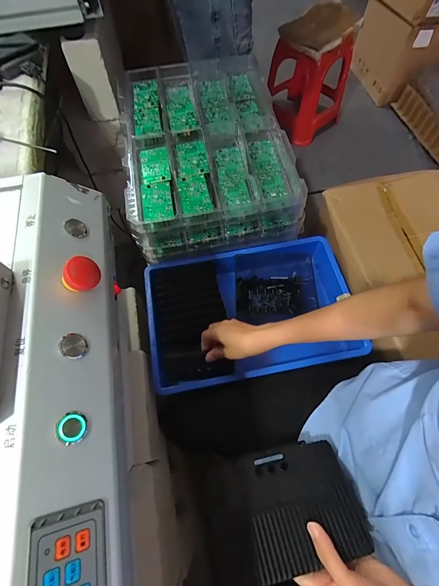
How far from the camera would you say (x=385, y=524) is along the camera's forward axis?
1.166 ft

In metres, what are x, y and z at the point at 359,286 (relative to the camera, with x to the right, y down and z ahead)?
(0.400, -0.018, 0.831)

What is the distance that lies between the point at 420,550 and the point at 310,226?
119.9 cm

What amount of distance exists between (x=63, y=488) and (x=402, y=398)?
400mm

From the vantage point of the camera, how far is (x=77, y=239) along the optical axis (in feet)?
0.923

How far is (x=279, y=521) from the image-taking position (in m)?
0.376

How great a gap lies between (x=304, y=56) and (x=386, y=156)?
0.625 m

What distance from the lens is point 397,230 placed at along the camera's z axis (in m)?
0.890

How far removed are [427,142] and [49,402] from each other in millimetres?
1812

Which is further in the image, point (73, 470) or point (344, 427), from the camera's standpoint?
point (344, 427)

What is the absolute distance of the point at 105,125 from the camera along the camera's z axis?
86.4 cm

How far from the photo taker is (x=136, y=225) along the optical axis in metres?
0.578

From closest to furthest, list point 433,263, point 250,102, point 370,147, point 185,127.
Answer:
point 433,263 < point 185,127 < point 250,102 < point 370,147

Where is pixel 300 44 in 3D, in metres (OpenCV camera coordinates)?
(0.339, -1.041, 1.223)

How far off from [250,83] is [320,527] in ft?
3.043

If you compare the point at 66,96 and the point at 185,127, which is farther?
the point at 66,96

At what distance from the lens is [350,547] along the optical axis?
353 mm

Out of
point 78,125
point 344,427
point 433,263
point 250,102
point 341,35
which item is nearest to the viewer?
point 433,263

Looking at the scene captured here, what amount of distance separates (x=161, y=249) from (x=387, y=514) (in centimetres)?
57.3

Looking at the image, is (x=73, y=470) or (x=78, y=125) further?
(x=78, y=125)

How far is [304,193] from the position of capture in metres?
0.594

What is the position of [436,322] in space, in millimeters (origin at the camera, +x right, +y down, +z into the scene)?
(284, 39, 381)

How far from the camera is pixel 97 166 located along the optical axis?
1014mm
